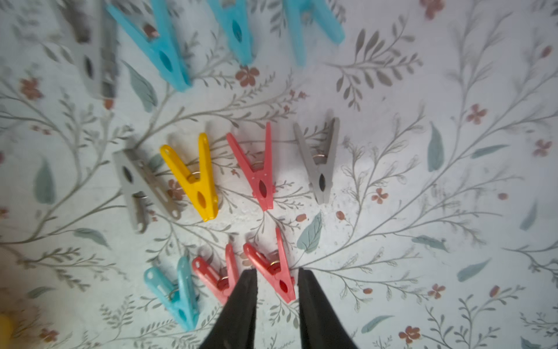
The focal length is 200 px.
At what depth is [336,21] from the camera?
11.8cm

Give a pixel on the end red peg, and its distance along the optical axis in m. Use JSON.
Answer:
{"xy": [282, 283], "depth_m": 0.153}

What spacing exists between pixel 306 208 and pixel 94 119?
0.520 feet

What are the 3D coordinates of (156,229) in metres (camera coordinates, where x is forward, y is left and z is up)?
(0.149, 0.092, -0.042)

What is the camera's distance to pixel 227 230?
15.2 centimetres

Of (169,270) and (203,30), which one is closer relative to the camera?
(203,30)

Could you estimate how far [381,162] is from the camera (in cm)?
14.7

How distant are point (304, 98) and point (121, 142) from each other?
0.427 ft

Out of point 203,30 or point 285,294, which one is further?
point 285,294

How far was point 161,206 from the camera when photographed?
0.132 metres

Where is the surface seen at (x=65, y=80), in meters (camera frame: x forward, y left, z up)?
(0.126, 0.137, 0.055)

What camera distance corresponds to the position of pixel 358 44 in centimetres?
13.0

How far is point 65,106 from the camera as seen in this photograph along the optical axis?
0.129 m

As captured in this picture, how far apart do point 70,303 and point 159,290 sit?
79 millimetres

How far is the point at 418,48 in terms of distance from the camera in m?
0.132

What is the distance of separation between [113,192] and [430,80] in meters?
0.238

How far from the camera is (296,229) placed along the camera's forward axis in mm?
154
